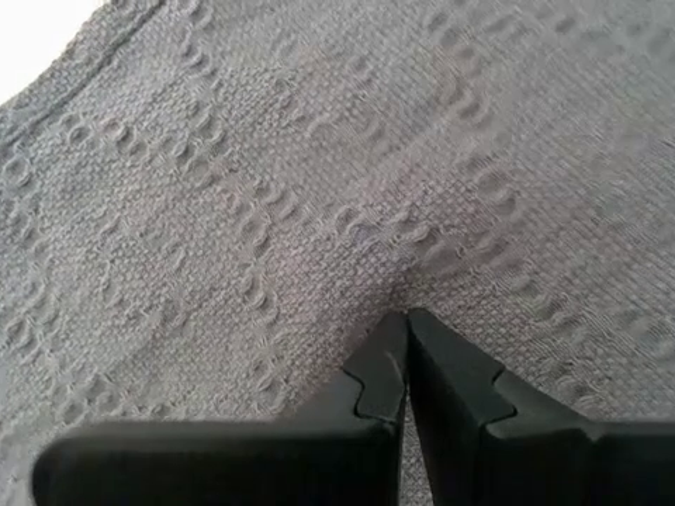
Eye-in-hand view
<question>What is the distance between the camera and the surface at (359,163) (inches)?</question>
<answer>It's about 4.5 inches away.</answer>
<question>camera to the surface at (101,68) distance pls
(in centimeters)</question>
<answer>Somewhere near 13.7 centimeters.</answer>
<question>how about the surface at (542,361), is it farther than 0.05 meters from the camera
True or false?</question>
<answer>True</answer>
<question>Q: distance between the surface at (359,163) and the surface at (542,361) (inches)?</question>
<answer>Straight line: 2.5 inches.</answer>
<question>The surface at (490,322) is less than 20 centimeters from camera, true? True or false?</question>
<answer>True</answer>
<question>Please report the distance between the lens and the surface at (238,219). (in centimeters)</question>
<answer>Its depth is about 12.1 centimeters.</answer>
